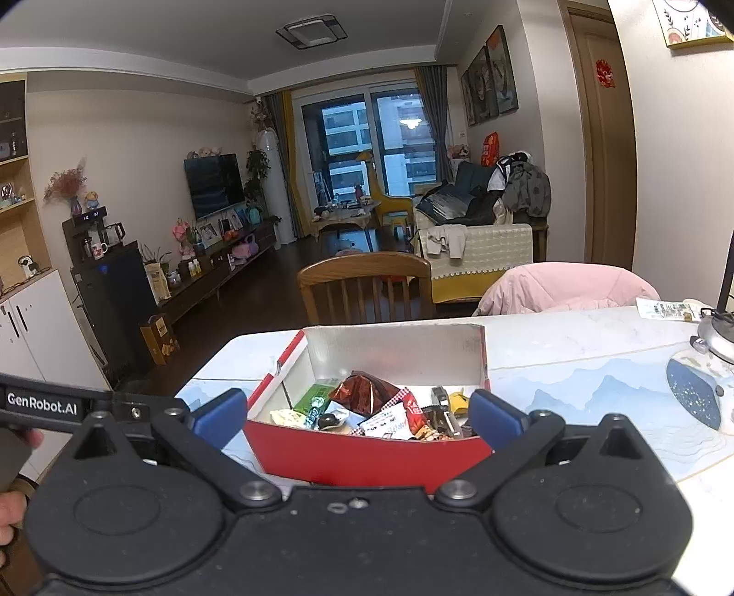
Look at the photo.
distant one of pixel (182, 190), the wall-mounted television at (214, 184) = The wall-mounted television at (214, 184)
distance from camera to pixel (452, 45) = 291 centimeters
pixel (585, 260) camera depth = 199 centimeters
distance camera to pixel (237, 239) = 376 centimeters
farther item, pixel (448, 278) vs pixel (188, 300) = Pixel (188, 300)
lens-to-pixel (158, 368) distance = 216 centimeters
Euclidean pixel (182, 190)–the wall-mounted television at (214, 184) = 62 centimeters
